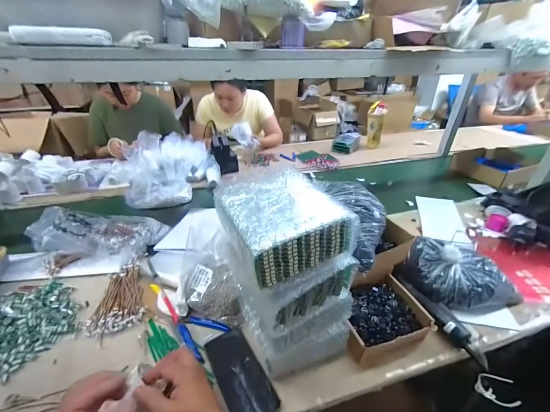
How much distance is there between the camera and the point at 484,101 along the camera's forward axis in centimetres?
212.2

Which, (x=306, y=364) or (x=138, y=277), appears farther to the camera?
(x=138, y=277)

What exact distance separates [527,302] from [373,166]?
790mm

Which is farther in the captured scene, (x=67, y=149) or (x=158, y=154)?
(x=67, y=149)

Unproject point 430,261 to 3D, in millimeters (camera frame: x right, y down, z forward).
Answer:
(358, 128, 608)

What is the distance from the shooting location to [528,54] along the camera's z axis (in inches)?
28.03

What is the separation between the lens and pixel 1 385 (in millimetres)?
441

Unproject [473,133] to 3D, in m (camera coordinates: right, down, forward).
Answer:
(1.276, -0.463, 1.697)

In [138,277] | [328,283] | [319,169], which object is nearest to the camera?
[328,283]

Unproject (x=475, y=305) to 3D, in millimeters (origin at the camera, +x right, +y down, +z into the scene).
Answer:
(425, 212, 562)

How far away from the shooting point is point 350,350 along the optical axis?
494 mm

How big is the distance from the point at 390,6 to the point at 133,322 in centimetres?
94.4

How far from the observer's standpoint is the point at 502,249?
75.1 centimetres

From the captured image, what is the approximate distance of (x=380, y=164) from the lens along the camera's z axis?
4.310ft

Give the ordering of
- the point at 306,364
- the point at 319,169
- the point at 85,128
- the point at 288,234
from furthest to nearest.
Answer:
the point at 85,128, the point at 319,169, the point at 306,364, the point at 288,234

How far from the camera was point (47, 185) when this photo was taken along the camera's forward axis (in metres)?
1.018

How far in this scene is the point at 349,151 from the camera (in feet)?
4.532

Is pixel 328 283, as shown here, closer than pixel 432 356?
Yes

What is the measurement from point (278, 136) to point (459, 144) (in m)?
1.097

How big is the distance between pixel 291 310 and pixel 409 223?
2.162 feet

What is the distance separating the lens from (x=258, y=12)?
21.48 inches

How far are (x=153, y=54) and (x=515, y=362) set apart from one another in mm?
1658

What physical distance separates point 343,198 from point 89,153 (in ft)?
4.450
